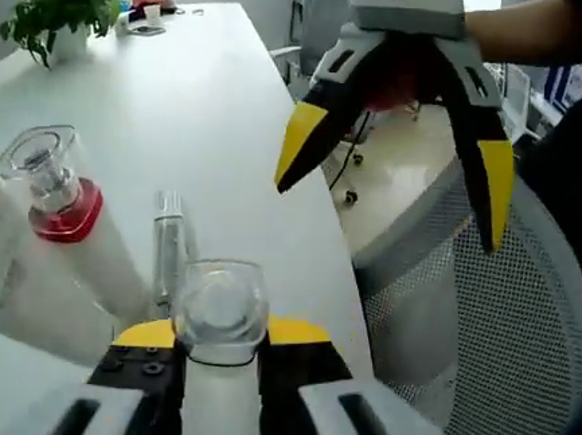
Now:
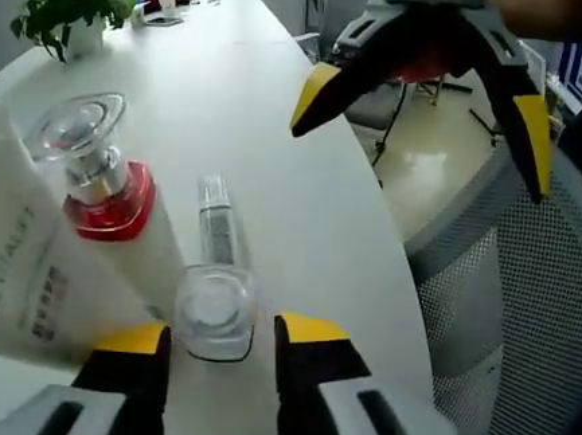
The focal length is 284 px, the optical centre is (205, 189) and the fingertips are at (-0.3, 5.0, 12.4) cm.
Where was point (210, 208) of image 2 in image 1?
[166, 217]
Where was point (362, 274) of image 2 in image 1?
[305, 286]
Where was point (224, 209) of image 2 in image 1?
[176, 219]
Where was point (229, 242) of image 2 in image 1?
[177, 249]
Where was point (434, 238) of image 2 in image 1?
[380, 255]
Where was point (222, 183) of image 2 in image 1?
[177, 195]
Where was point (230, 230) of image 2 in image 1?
[179, 238]
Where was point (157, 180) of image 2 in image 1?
[104, 194]
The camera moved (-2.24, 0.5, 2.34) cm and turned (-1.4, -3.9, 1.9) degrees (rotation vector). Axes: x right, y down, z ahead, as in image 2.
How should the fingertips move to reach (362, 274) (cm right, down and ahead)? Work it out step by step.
Same point in image 1: (305, 286)
Lens distortion: too large to triangulate
Estimated depth ≈ 20.4 cm
Right of the camera ≈ 13.2 cm
Down from the camera ≈ 7.2 cm
Offset = (right, down, depth) - fingertips = (13.2, 7.2, 20.4) - (-0.3, 5.0, 12.4) = (13.5, 2.2, 8.0) cm
Is that point where the fingertips would close? no
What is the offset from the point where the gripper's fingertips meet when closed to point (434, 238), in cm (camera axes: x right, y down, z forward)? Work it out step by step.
Same point in image 1: (380, 255)
Lens distortion: too large to triangulate
Estimated depth ≈ 18.7 cm
Right of the camera ≈ 20.4 cm
Down from the camera ≈ 4.4 cm
Offset = (right, down, depth) - fingertips = (20.4, 4.4, 18.7) - (-0.3, 5.0, 12.4) = (20.7, -0.6, 6.3) cm
Is that point where the fingertips would close? no
